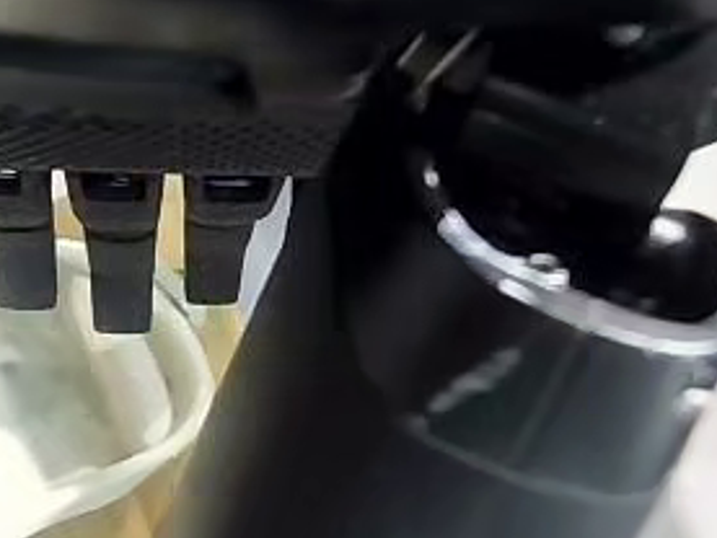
- pixel (599, 192) depth value: 7 centimetres.
- pixel (363, 490) depth value: 6 centimetres.
- pixel (322, 192) depth value: 7 centimetres.
- pixel (371, 428) depth value: 6 centimetres.
- pixel (133, 109) depth value: 6 centimetres.
- pixel (337, 275) depth value: 7 centimetres.
- range to pixel (182, 138): 7 centimetres.
- pixel (337, 275) / pixel (182, 138) distance: 2 centimetres.
